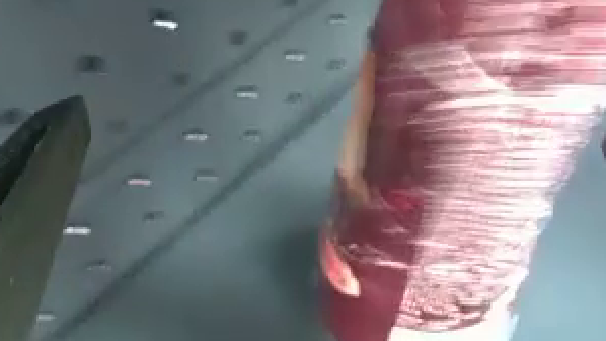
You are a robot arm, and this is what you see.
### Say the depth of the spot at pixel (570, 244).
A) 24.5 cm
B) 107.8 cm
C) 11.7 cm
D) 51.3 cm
A)

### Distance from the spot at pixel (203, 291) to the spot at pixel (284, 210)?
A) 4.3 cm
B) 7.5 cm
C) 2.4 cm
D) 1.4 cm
A)

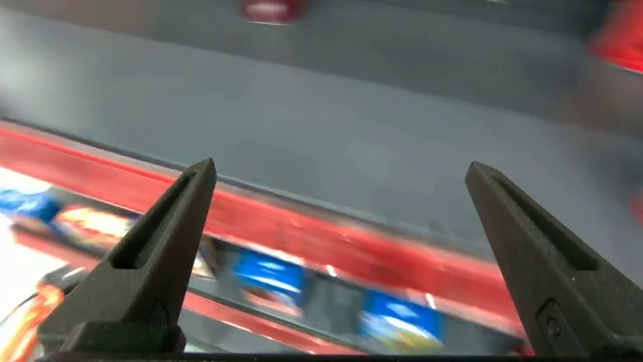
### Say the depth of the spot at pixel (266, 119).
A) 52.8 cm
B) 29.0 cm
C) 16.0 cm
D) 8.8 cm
B)

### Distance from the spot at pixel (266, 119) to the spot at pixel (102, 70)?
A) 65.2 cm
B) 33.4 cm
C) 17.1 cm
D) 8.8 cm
C)

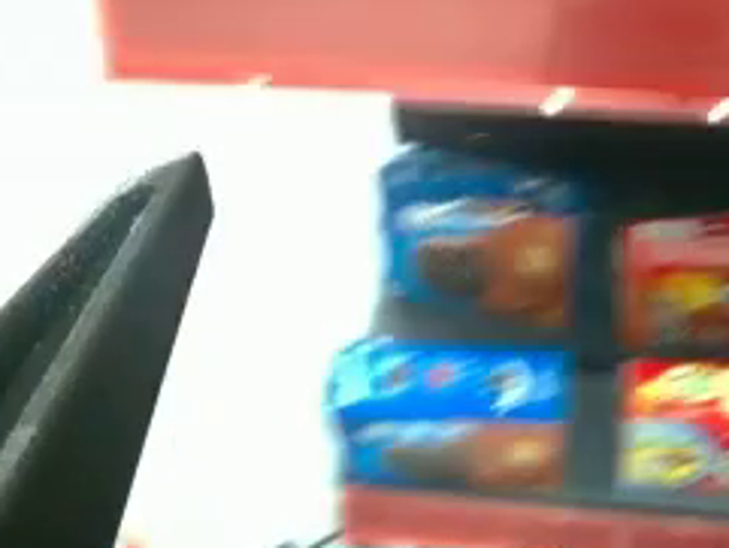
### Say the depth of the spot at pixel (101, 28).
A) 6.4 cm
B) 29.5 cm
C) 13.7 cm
B)

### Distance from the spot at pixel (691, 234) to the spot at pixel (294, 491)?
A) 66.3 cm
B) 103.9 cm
A)

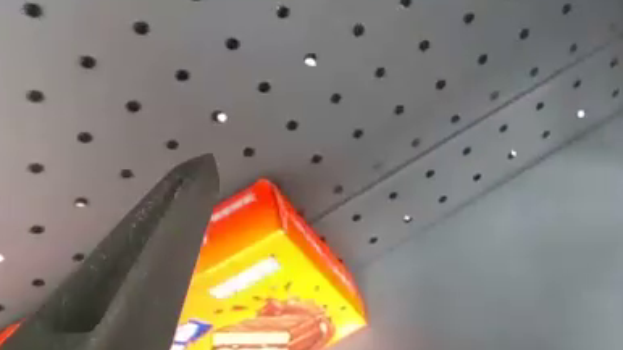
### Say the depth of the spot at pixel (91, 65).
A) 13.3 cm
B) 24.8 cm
B)

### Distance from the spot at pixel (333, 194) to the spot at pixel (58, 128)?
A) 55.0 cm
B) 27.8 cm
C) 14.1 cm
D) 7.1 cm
C)

